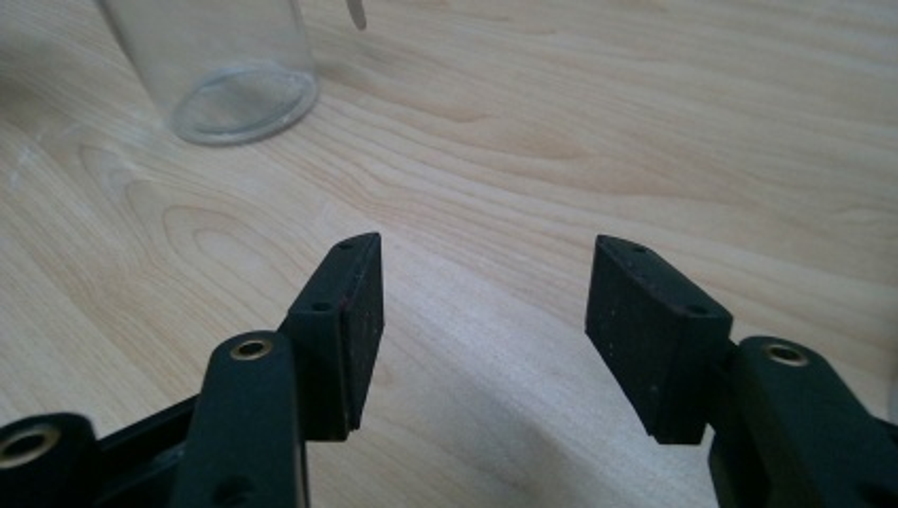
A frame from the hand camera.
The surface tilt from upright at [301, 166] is 90 degrees.
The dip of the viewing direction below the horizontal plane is 50 degrees.
